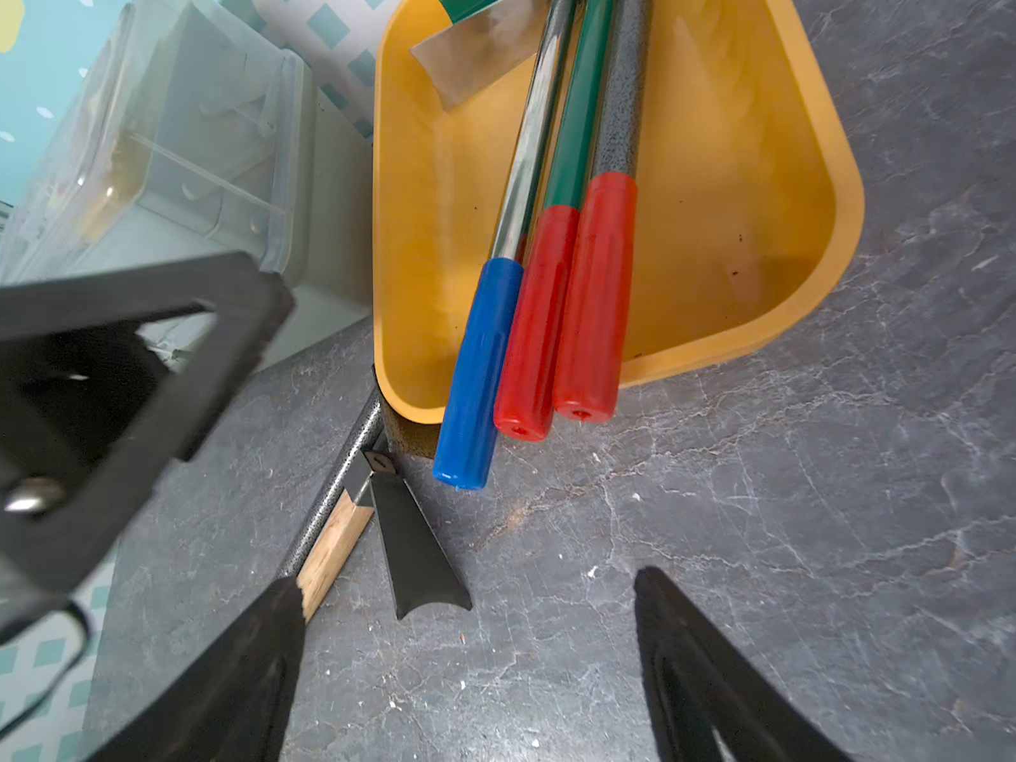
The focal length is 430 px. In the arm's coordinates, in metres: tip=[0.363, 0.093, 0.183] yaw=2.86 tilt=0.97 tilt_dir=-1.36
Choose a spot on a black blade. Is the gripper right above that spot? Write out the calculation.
Black blade: at (417, 560)
Going straight down, the gripper lands at: (650, 570)
Error right in the image ~ -0.138 m
Error up in the image ~ 0.001 m
Image right, in the arm's axes = (cos(yaw), sin(yaw)) = (cos(2.86), sin(2.86)) = (-0.961, 0.278)
Image up, in the arm's axes = (-sin(yaw), cos(yaw)) = (-0.278, -0.961)
Move = error right * image right + error up * image up = -0.138 * (-0.961, 0.278) + 0.001 * (-0.278, -0.961) = (0.132, -0.039) m
New position = tip + move = (0.363, 0.093) + (0.132, -0.039) = (0.495, 0.054) m
Distance to move = sqrt(0.132**2 + (-0.039)**2) = 0.138 m
Lined up (within 0.02 m)? 0.138 >= 0.02, so no
